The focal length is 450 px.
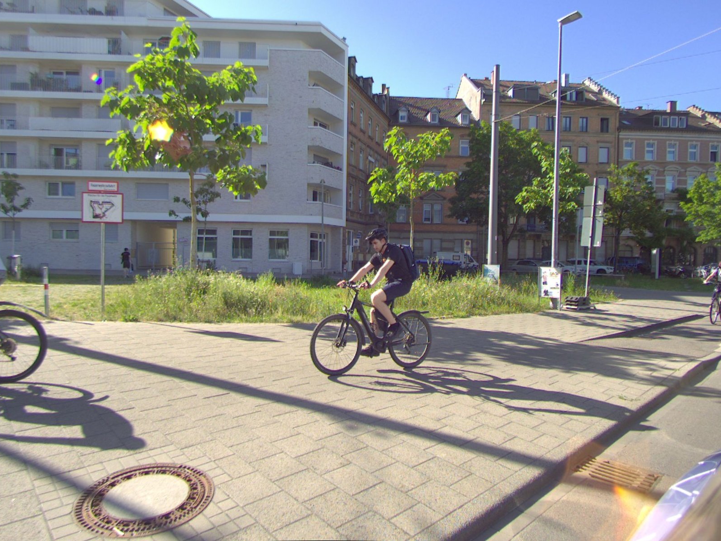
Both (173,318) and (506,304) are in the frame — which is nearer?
(173,318)

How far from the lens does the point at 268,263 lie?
34145mm

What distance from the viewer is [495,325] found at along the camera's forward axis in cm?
979

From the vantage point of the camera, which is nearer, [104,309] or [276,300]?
[104,309]

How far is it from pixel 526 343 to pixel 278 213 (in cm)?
2776

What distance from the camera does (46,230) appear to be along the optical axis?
32.3 metres

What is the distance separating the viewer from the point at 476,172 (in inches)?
1317

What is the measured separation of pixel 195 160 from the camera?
941 cm

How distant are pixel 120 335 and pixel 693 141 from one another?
213 ft

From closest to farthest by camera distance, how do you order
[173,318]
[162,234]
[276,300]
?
[173,318], [276,300], [162,234]

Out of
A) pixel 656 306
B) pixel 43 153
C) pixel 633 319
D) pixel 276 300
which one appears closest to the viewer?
pixel 276 300

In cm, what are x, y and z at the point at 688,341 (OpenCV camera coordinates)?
(668, 138, 971)

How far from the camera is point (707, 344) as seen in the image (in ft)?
30.4

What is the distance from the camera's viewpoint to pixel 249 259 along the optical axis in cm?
3413

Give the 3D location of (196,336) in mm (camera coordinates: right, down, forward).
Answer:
(-2609, 1012, 6943)

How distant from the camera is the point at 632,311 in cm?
1377

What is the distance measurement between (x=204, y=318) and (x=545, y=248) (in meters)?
49.7

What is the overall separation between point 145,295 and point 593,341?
31.5 feet

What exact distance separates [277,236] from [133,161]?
24.1 m

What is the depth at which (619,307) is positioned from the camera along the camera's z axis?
14.9 m

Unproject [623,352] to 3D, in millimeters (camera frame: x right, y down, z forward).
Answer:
(4231, 1274, 7589)

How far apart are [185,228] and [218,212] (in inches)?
116

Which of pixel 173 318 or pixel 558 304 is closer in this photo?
pixel 173 318
